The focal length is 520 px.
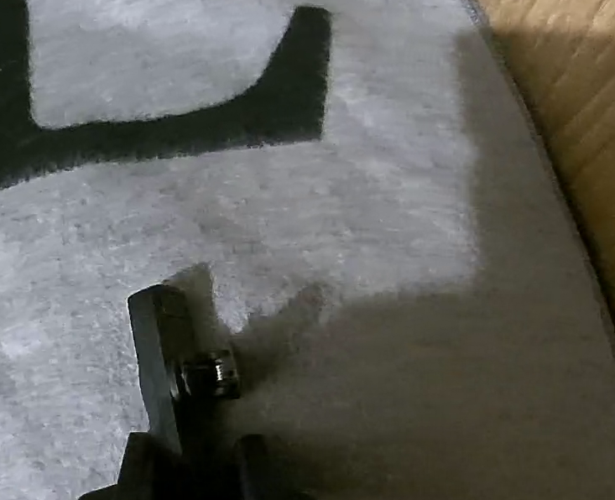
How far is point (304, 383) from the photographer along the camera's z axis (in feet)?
0.417

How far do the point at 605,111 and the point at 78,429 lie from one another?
18.4 cm

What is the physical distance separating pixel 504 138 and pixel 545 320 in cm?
6.2

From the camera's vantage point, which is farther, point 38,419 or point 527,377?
point 527,377

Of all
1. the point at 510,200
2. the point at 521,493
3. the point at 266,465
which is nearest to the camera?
the point at 266,465

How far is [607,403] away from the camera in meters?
0.136

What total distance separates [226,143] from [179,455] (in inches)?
3.55

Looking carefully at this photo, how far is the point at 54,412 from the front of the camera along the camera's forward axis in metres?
0.116

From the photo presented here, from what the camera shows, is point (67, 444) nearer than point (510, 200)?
Yes

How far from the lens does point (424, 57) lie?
173 millimetres

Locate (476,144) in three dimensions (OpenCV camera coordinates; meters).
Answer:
(0.057, -0.035, 0.164)

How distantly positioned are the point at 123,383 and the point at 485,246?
4.33 inches

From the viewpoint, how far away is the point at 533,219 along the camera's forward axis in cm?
15.7

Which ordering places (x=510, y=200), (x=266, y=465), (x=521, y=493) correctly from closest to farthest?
1. (x=266, y=465)
2. (x=521, y=493)
3. (x=510, y=200)

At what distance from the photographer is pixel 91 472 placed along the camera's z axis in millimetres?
111

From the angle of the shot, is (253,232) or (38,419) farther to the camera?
(253,232)

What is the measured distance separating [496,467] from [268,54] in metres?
0.142

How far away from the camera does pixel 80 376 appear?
0.120 metres

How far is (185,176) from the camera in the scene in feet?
0.478

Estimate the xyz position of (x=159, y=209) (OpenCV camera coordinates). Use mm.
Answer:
(-41, -12, 141)

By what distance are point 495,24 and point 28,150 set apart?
179mm

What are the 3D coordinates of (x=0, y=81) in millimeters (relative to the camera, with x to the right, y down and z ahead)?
(-104, -64, 154)

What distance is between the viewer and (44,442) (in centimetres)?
11.3
